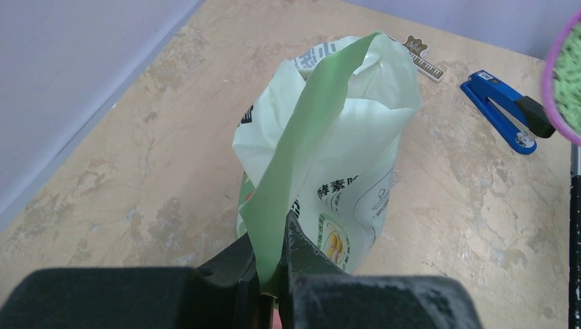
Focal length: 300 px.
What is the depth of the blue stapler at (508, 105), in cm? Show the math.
Real span ~ 13.3 cm
Edge pixels: (478, 71), (535, 136)
Span in pixels = sqrt((535 - 478)**2 + (136 - 71)**2) = 86 px
Depth = focal length * real span / span in pixels = 300 * 13.3 / 86 = 46.4 cm
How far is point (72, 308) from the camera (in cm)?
3.1
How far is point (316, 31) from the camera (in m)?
0.561
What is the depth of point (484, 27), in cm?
55.8
